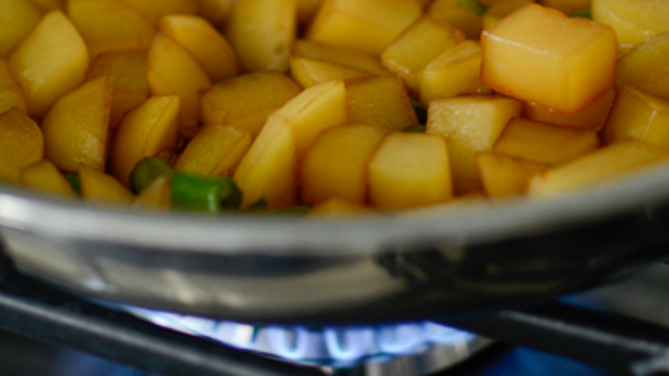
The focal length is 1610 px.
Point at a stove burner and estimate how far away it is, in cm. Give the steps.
Location: (339, 345)
Opposite edges: (131, 309), (486, 345)
Size in the image = √((486 - 131)² + (345 - 309)²) = 357 px
Actual size ≈ 7.6 cm
Distance = focal length × actual size / size in the image = 1610 × 7.6 / 357 = 34.3 cm
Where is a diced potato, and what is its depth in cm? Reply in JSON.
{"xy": [600, 167], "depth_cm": 31.7}
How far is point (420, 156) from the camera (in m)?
0.330
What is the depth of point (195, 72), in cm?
38.9
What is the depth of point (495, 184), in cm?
32.5
